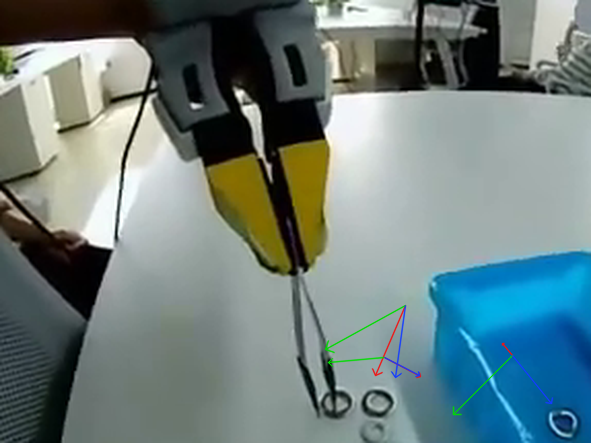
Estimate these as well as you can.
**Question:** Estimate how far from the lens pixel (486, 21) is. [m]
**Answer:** about 2.14 metres

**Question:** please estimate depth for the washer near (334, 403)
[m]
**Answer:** about 0.22 metres

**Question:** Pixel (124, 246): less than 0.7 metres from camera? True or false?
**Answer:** true

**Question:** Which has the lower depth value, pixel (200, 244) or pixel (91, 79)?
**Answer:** pixel (200, 244)

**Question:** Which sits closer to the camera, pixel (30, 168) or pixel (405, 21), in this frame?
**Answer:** pixel (405, 21)

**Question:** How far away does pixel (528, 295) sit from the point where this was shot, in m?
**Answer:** about 0.24 metres

